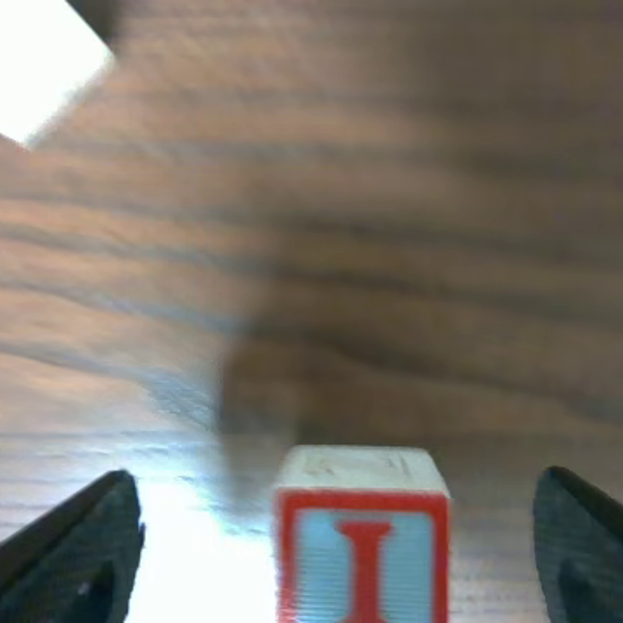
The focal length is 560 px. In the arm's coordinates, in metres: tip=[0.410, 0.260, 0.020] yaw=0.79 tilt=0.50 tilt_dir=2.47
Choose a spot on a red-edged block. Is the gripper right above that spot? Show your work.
Red-edged block: at (362, 495)
Going straight down, the gripper lands at: (327, 515)
Error right in the picture ~ 0.006 m
Error up in the picture ~ 0.004 m
Picture right, in the arm's axes = (cos(yaw), sin(yaw)) = (cos(0.79), sin(0.79)) = (0.704, 0.710)
Picture up, in the arm's axes = (-sin(yaw), cos(yaw)) = (-0.710, 0.704)
Move = error right * picture right + error up * picture up = 0.006 * (0.704, 0.710) + 0.004 * (-0.710, 0.704) = (0.001, 0.007) m
Goal = tip + move = (0.410, 0.260) + (0.001, 0.007) = (0.411, 0.267) m
Length of the move = sqrt(0.001**2 + 0.007**2) = 0.007 m
Lined up (within 0.02 m)? 0.007 < 0.02, so yes
